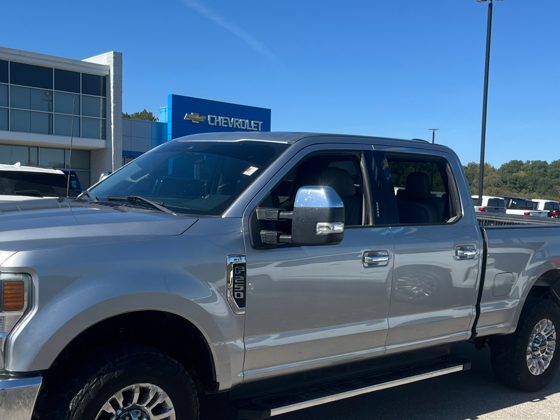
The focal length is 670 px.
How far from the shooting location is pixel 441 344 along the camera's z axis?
16.1ft

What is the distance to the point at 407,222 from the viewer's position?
471 centimetres

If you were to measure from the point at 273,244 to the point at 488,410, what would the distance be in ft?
8.53

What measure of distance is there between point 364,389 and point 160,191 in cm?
177

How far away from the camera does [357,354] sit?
431 centimetres

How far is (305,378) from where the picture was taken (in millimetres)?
4119

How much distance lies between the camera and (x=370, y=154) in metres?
4.64

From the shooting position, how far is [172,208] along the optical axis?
12.6 ft

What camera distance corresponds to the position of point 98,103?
3290cm

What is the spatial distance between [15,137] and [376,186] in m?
28.1

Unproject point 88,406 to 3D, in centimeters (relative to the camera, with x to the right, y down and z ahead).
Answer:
(-89, 91, 304)

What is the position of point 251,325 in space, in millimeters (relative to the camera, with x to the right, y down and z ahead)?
(-154, 633, 3665)

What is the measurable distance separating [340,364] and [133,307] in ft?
5.21

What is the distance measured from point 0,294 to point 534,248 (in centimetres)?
428

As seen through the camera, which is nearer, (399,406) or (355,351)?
(355,351)

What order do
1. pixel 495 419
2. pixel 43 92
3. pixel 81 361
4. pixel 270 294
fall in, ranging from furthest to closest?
1. pixel 43 92
2. pixel 495 419
3. pixel 270 294
4. pixel 81 361

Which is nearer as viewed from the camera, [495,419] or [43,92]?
[495,419]

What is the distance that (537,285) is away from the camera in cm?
595

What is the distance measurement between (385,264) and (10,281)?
2.36m

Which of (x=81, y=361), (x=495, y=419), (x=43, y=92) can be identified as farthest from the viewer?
(x=43, y=92)

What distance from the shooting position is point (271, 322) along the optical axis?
3758mm

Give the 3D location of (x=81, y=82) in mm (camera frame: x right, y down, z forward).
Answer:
(-9515, -6123, 32180)

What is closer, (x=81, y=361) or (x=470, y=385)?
(x=81, y=361)
